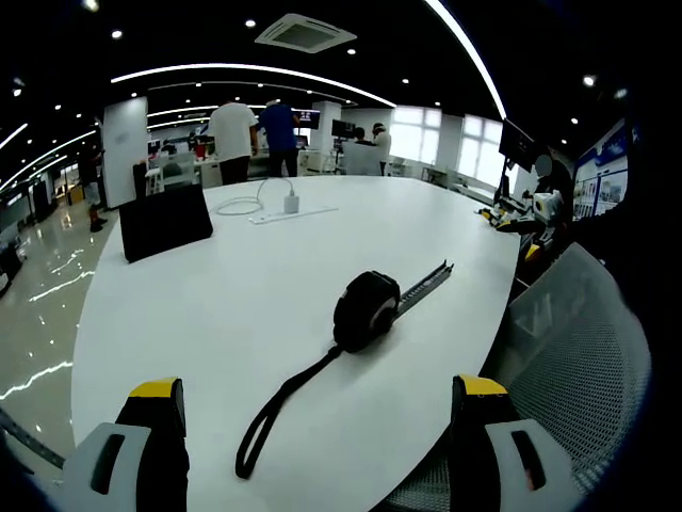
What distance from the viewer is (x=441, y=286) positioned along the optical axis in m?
0.397

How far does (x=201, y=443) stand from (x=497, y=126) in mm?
6430

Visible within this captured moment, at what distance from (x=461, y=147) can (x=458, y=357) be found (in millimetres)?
6125

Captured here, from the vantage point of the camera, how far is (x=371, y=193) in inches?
40.44

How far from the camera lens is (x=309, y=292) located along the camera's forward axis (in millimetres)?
347

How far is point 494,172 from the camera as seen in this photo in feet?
13.069

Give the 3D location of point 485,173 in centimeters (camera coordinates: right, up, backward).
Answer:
(377.8, 236.0, -420.1)

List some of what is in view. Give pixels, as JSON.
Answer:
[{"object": "grey mesh chair", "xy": [575, 321]}]

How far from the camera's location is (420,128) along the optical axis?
496.4 centimetres

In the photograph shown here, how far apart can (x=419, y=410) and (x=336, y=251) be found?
346 millimetres

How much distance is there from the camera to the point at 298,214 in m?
0.645

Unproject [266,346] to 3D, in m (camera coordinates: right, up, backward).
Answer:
(-0.075, -0.090, -0.253)

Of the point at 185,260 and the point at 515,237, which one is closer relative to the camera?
the point at 185,260

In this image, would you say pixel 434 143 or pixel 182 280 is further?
pixel 434 143

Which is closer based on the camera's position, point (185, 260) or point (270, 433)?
point (270, 433)

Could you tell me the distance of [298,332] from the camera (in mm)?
278

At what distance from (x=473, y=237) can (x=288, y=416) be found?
78.8 centimetres

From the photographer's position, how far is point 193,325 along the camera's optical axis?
25.9cm
